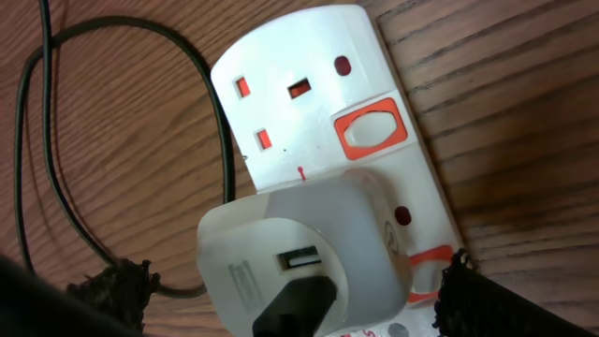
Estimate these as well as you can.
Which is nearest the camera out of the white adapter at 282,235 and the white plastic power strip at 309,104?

The white adapter.

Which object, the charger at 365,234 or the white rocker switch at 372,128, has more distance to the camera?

The white rocker switch.

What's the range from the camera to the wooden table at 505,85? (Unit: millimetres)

104 millimetres.

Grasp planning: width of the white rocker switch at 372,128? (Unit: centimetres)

1.1 centimetres.

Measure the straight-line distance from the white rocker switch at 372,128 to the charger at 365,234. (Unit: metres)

0.040 metres.

